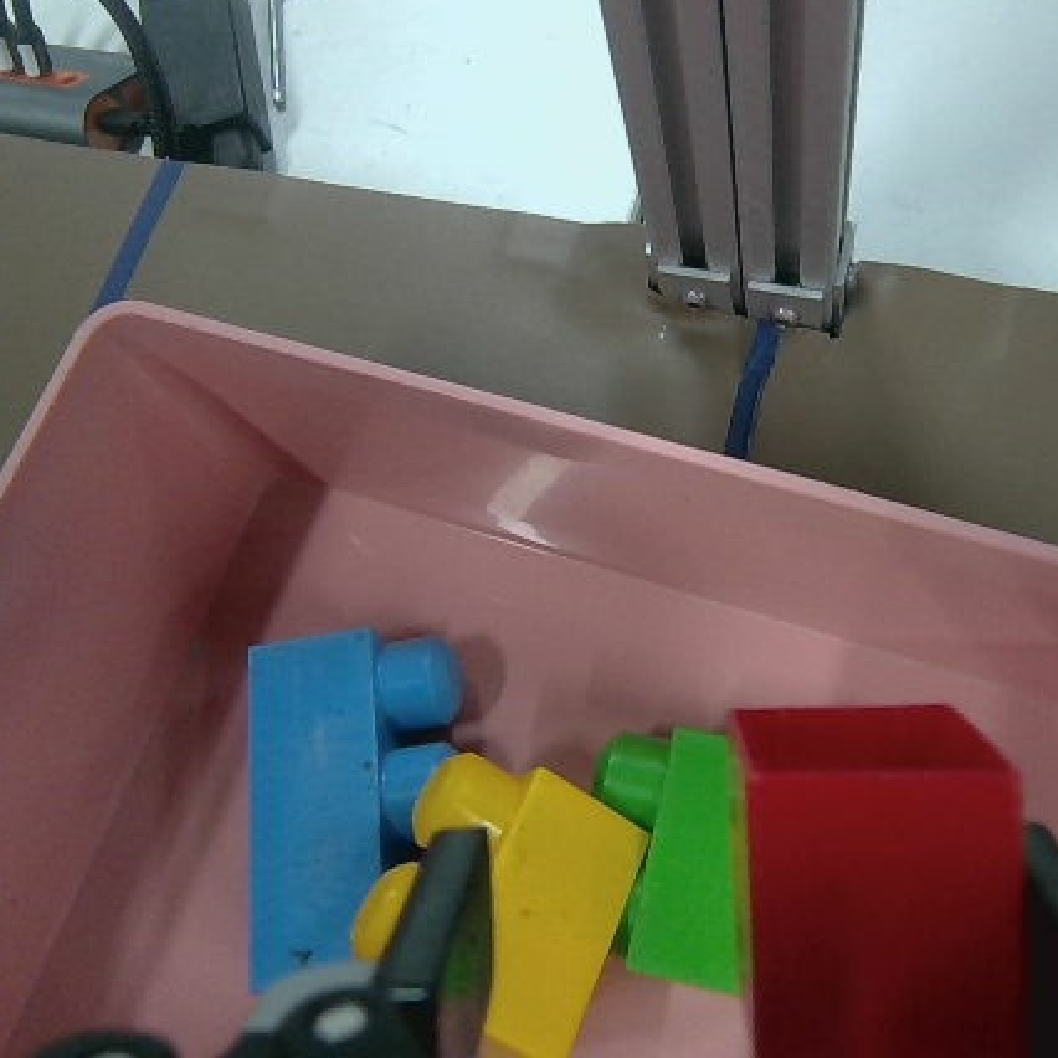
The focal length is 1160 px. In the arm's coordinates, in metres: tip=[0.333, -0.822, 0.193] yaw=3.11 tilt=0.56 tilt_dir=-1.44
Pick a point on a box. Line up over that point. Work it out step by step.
Box: at (175, 450)
Going straight down, the gripper lands at: (735, 877)
Gap right in the image ≈ -0.170 m
Gap up in the image ≈ 0.140 m
Image right, in the arm's axes = (cos(yaw), sin(yaw)) = (cos(3.11), sin(3.11)) = (-1.000, 0.032)
Image up, in the arm's axes = (-sin(yaw), cos(yaw)) = (-0.032, -1.000)
Move = gap right × image right + gap up × image up = -0.170 × (-1.000, 0.032) + 0.140 × (-0.032, -1.000) = (0.166, -0.145) m
Target = tip + move = (0.333, -0.822) + (0.166, -0.145) = (0.499, -0.967) m
Distance to move = √(0.166² + (-0.145)²) = 0.220 m
Already lined up (within 0.02 m)? 0.220 ≥ 0.02, so no
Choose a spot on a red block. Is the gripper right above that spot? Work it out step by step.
Red block: at (875, 848)
Going straight down, the gripper lands at: (735, 877)
Gap right in the image ≈ 0.018 m
Gap up in the image ≈ 0.001 m
Image right, in the arm's axes = (cos(yaw), sin(yaw)) = (cos(3.11), sin(3.11)) = (-1.000, 0.032)
Image up, in the arm's axes = (-sin(yaw), cos(yaw)) = (-0.032, -1.000)
Move = gap right × image right + gap up × image up = 0.018 × (-1.000, 0.032) + 0.001 × (-0.032, -1.000) = (-0.018, 0.000) m
Target = tip + move = (0.333, -0.822) + (-0.018, 0.000) = (0.315, -0.822) m
Distance to move = √((-0.018)² + 0.000²) = 0.018 m
Lined up (within 0.02 m)? 0.018 < 0.02, so yes
